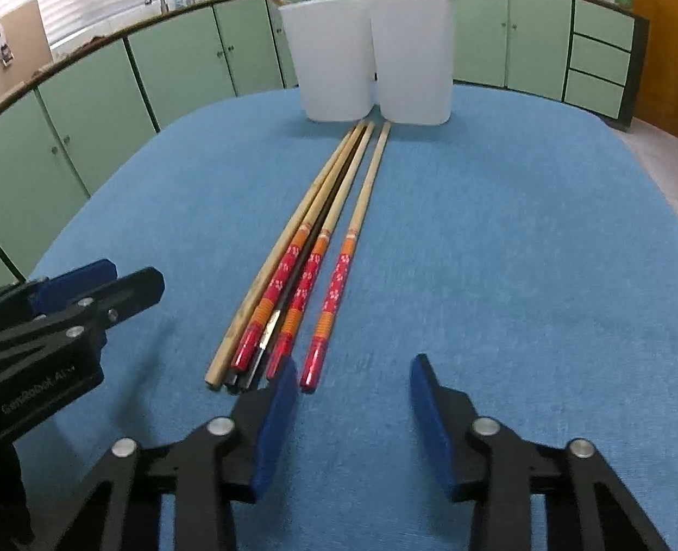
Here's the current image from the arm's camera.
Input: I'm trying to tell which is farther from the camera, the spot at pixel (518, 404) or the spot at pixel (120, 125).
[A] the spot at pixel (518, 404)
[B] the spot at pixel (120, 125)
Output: [B] the spot at pixel (120, 125)
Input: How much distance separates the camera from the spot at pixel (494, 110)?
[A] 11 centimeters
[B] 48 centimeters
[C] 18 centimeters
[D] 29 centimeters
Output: [D] 29 centimeters
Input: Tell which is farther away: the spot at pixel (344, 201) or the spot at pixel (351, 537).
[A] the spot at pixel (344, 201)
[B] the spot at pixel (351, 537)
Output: [A] the spot at pixel (344, 201)
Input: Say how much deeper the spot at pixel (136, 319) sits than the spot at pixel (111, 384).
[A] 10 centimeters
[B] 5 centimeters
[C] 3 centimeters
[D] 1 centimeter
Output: [C] 3 centimeters
